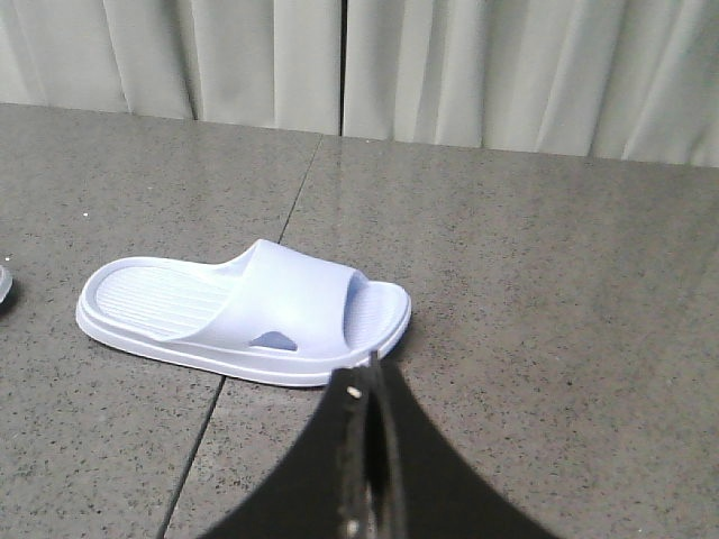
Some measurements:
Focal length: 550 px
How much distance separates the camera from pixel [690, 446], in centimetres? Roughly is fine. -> Roughly 35 centimetres.
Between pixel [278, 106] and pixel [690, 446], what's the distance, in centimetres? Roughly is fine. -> Roughly 59 centimetres.
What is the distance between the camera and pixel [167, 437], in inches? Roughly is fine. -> Roughly 13 inches.
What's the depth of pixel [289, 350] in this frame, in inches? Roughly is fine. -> Roughly 14 inches.
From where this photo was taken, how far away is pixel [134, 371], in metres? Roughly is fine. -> Roughly 0.38 metres.
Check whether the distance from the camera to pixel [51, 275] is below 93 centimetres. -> Yep.
